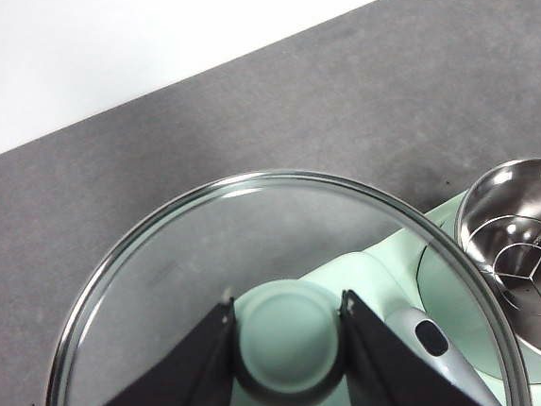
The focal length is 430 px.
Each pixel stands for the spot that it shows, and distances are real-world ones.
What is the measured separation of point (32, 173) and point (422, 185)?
434mm

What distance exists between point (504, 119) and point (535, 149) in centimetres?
5.1

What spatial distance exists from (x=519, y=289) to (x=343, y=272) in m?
0.155

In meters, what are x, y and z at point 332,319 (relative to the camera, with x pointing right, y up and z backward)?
(0.016, -0.029, -0.107)

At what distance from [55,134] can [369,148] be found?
368mm

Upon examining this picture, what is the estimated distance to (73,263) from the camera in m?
0.441

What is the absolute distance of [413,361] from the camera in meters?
0.082

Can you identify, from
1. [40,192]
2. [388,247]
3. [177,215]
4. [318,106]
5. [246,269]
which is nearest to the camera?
[177,215]

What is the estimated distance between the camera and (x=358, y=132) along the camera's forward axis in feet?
1.669

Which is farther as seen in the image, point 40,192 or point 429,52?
point 429,52

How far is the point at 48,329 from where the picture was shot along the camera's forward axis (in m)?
0.412

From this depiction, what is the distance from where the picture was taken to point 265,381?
99mm

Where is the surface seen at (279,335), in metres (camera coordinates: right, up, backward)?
(0.002, -0.032, -0.104)

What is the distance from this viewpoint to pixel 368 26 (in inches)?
23.18

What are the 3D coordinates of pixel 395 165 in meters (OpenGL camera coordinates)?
(0.143, 0.043, -0.487)

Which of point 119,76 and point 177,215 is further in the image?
point 119,76

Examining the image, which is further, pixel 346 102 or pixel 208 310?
pixel 346 102

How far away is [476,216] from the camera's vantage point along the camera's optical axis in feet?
1.126

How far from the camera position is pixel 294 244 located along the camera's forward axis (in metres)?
0.424

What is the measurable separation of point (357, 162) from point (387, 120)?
0.074 m

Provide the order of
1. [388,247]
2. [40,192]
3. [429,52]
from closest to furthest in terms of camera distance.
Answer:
[388,247]
[40,192]
[429,52]

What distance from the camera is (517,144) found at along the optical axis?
1.636 ft

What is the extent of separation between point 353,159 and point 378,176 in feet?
0.114
